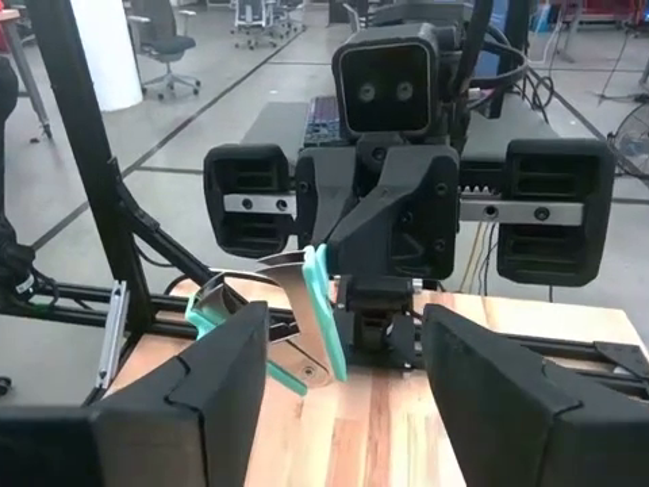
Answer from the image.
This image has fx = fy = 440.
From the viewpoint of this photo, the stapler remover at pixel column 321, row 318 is 5 inches away.
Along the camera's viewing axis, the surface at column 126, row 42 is 159 inches out.
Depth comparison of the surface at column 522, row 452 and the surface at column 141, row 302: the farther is the surface at column 141, row 302.
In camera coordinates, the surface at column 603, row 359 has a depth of 25 inches.
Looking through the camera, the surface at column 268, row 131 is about 49 inches away.
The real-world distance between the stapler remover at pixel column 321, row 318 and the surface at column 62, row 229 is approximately 116 inches.
